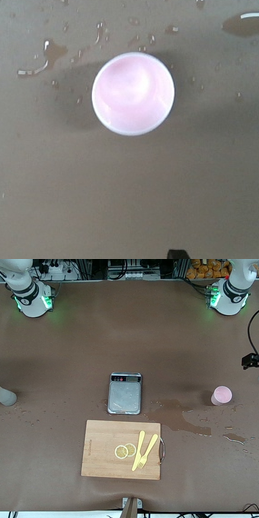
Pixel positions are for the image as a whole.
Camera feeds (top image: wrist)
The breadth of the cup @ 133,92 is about 0.078 m.
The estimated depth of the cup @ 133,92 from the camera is 0.376 m.
